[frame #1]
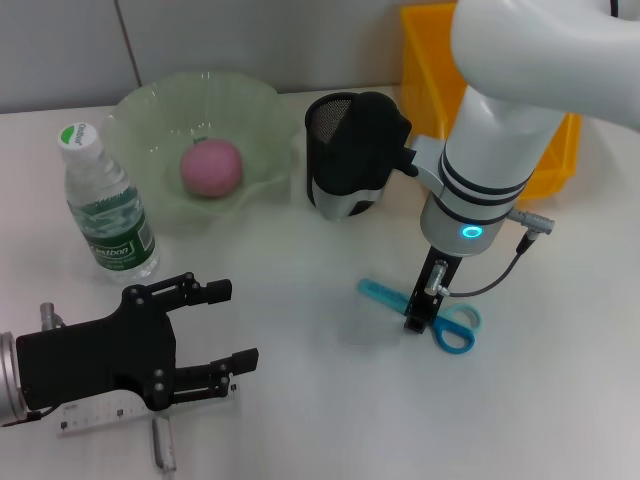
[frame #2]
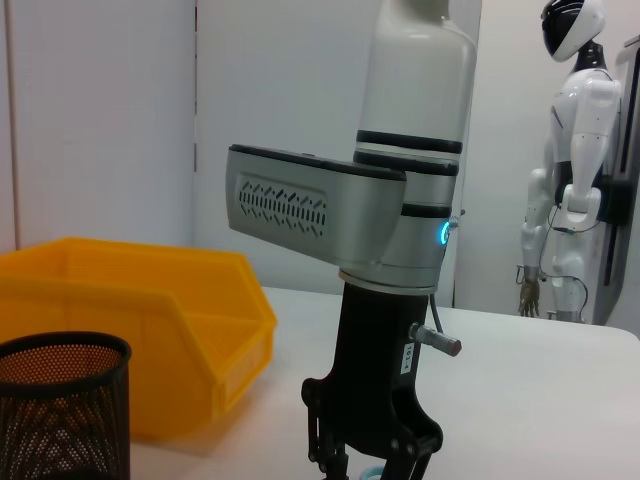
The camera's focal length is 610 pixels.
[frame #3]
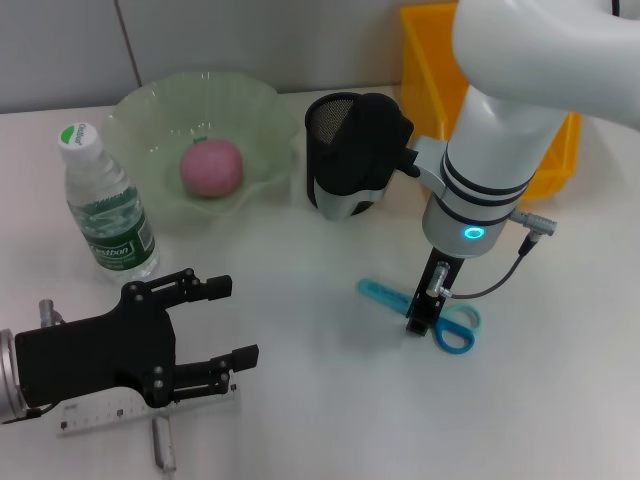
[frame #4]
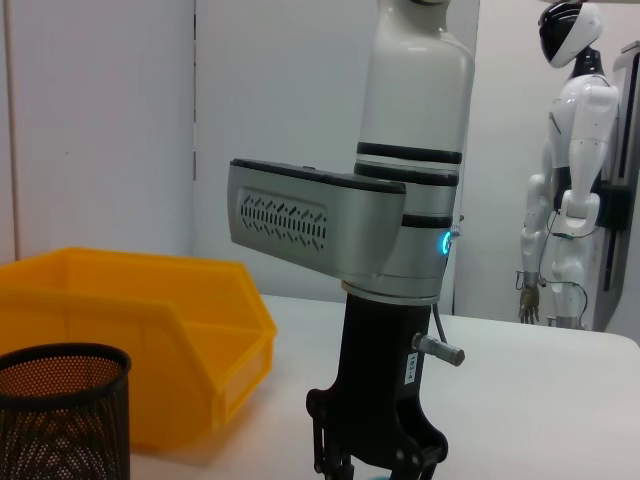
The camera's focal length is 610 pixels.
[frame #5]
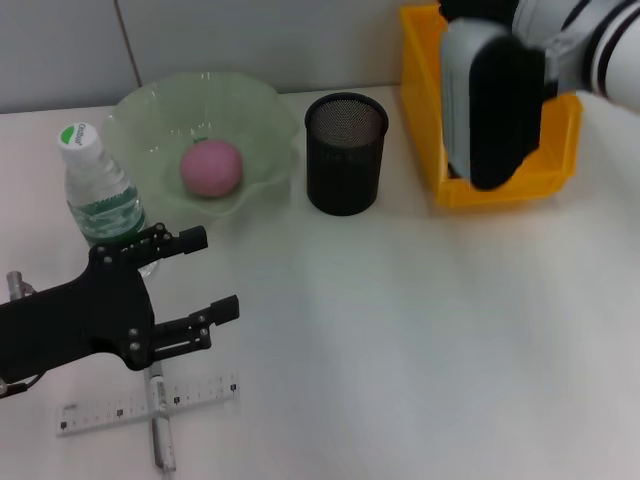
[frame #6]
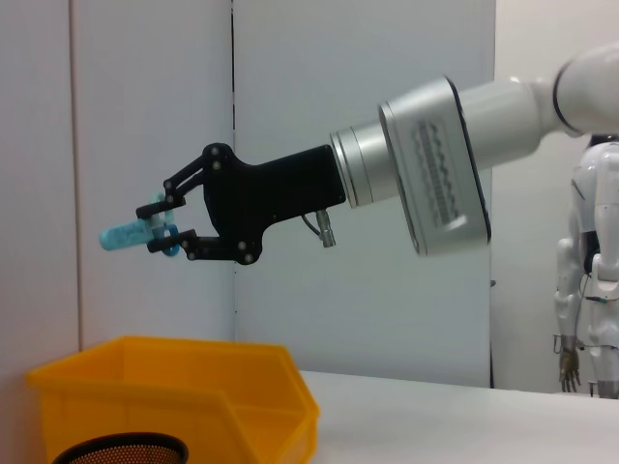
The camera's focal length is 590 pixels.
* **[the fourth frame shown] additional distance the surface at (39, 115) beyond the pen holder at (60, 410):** 24.9cm
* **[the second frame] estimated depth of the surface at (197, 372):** 42.9cm
